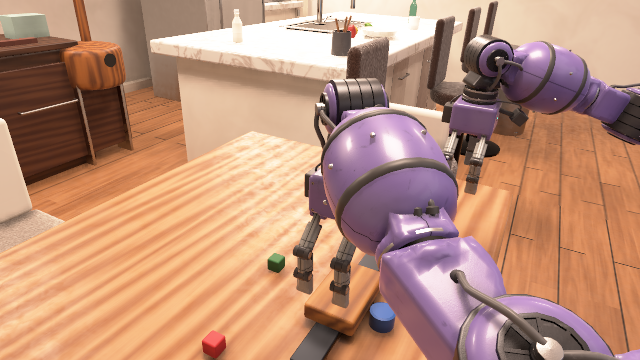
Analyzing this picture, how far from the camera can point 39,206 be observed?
8.333 ft

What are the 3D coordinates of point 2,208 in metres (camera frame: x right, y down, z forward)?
(-1.126, 0.101, 1.495)

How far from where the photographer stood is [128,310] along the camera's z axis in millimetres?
802

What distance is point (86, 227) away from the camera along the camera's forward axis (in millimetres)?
1044

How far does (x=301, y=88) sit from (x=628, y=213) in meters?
2.267

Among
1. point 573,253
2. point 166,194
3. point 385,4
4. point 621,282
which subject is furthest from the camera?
point 385,4

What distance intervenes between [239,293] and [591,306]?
181.7 centimetres

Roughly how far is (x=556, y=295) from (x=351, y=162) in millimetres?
2032

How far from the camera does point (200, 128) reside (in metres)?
2.682

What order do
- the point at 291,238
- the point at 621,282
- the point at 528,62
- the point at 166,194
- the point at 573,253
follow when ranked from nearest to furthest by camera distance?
the point at 528,62
the point at 291,238
the point at 166,194
the point at 621,282
the point at 573,253

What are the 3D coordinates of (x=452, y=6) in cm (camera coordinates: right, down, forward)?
(163.0, -213.4, 518.4)

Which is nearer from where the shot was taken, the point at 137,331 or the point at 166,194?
the point at 137,331

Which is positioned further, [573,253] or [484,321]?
[573,253]

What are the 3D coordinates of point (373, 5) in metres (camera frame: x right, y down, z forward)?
(0.714, -2.329, 5.624)

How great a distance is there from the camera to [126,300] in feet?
2.708

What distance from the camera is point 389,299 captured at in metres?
0.354

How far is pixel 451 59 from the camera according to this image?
5.426m

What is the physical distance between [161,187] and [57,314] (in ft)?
1.678

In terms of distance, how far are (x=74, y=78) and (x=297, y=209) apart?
93.08 inches

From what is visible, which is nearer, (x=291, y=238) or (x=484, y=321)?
(x=484, y=321)

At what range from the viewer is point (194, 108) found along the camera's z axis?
2.639 m

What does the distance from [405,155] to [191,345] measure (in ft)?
1.854

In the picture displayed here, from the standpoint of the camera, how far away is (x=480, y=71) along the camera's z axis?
75.9 cm
